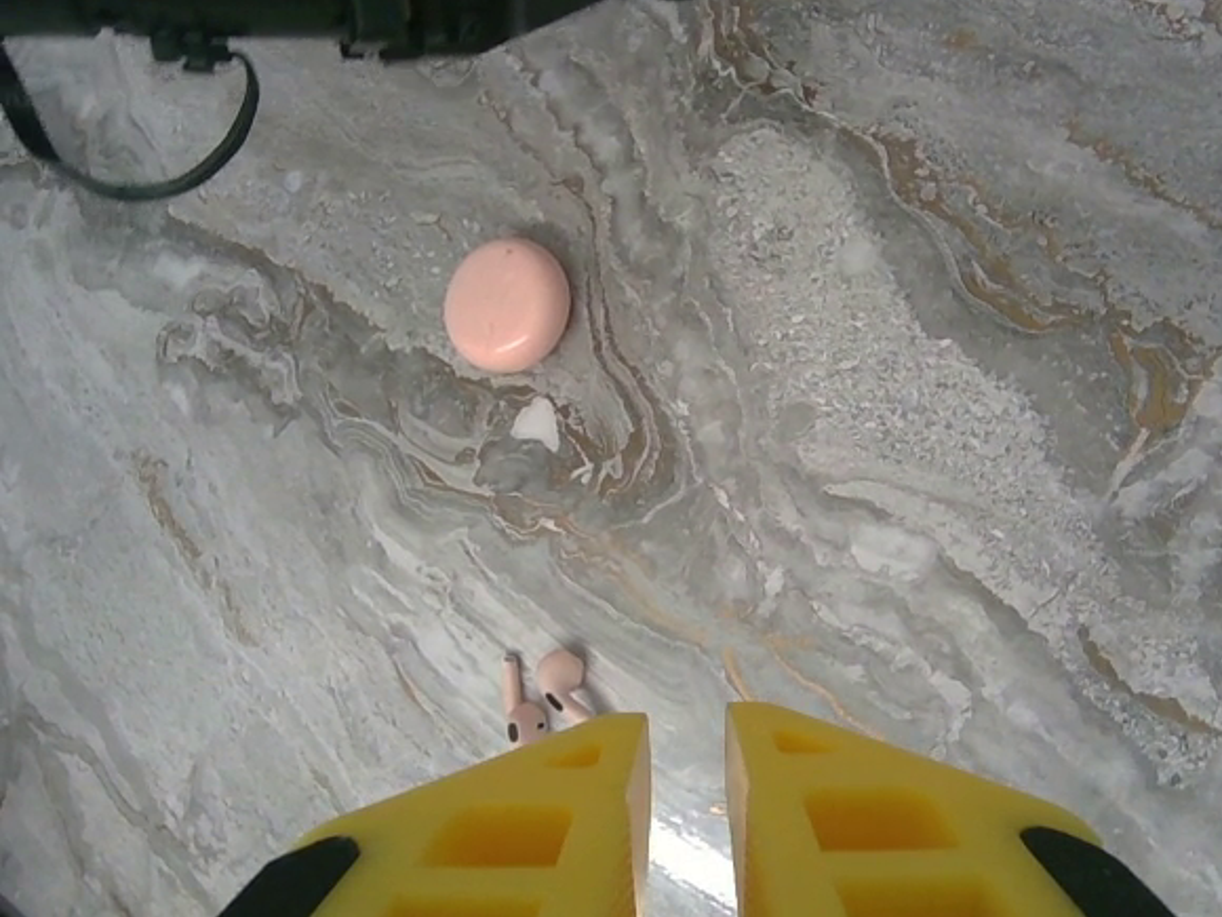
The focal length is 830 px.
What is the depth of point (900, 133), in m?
0.261
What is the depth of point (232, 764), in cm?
34.4
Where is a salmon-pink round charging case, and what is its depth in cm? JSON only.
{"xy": [506, 304], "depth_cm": 28.9}
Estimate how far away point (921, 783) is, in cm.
7.1
